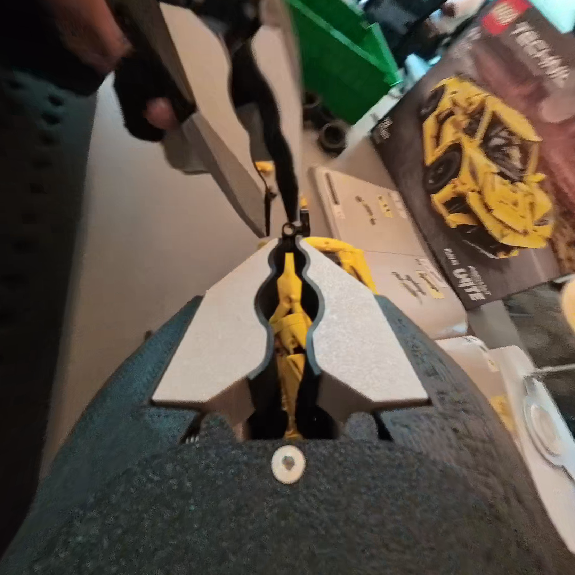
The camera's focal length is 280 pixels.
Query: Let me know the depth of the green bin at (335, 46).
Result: 39.2 cm.
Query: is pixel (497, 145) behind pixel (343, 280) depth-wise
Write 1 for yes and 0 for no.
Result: 1
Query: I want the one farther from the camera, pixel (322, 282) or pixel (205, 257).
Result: Pixel (205, 257).
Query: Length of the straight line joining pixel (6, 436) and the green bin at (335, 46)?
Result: 53.7 cm.
